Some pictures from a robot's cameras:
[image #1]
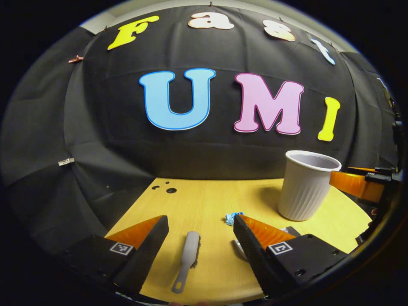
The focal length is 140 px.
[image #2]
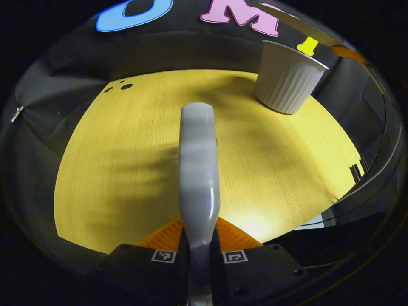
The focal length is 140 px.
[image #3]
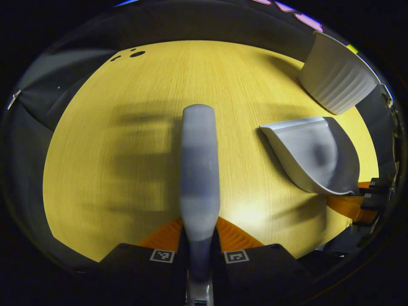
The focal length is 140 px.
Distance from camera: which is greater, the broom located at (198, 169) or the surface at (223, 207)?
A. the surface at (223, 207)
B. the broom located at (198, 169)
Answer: A. the surface at (223, 207)
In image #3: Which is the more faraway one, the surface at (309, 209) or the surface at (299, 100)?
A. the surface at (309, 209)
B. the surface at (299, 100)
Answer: B. the surface at (299, 100)
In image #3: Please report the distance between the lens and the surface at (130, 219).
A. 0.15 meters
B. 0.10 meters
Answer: A. 0.15 meters
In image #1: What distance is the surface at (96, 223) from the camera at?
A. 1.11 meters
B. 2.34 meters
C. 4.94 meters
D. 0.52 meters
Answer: D. 0.52 meters
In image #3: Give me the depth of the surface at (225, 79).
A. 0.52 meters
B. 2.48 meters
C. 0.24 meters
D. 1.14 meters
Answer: C. 0.24 meters
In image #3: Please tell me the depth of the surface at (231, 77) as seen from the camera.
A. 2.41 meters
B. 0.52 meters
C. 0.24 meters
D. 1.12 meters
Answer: C. 0.24 meters
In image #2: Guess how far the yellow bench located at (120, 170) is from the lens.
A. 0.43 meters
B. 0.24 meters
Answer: B. 0.24 meters
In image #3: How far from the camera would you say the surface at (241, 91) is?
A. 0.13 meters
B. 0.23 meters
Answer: B. 0.23 meters
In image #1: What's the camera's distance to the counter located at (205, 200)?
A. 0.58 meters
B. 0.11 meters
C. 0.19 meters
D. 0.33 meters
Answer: A. 0.58 meters
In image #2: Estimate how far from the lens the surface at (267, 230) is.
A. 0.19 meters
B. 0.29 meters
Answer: A. 0.19 meters
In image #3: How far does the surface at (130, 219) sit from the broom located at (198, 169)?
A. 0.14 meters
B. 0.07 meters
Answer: A. 0.14 meters
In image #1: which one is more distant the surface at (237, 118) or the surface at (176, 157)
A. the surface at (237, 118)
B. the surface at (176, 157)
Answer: B. the surface at (176, 157)
